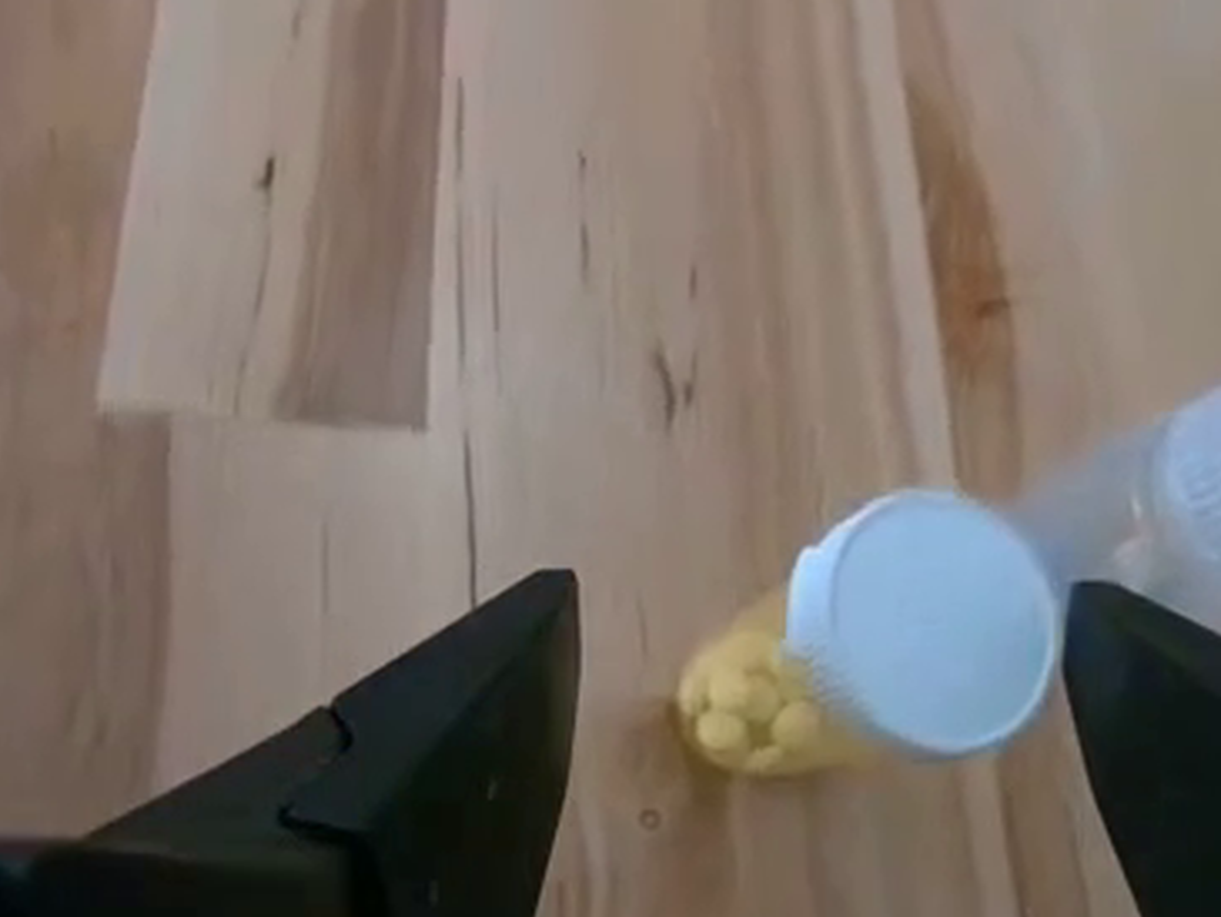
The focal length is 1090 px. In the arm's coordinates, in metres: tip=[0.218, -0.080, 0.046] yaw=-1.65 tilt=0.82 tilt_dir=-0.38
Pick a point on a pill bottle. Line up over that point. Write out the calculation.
Pill bottle: at (884, 640)
Where the gripper would land: (840, 636)
Gap right in the picture ~ 0.002 m
Gap up in the picture ~ -0.002 m
Picture right, in the arm's axes = (cos(yaw), sin(yaw)) = (cos(-1.65), sin(-1.65)) = (-0.079, -0.997)
Picture up, in the arm's axes = (-sin(yaw), cos(yaw)) = (0.997, -0.079)
Move = gap right * picture right + gap up * picture up = 0.002 * (-0.079, -0.997) + (-0.002) * (0.997, -0.079) = (-0.002, -0.002) m
Goal = tip + move = (0.218, -0.080) + (-0.002, -0.002) = (0.216, -0.082) m
Distance to move = sqrt((-0.002)**2 + (-0.002)**2) = 0.003 m
Lined up already (within 0.02 m)? 0.003 < 0.02, so yes
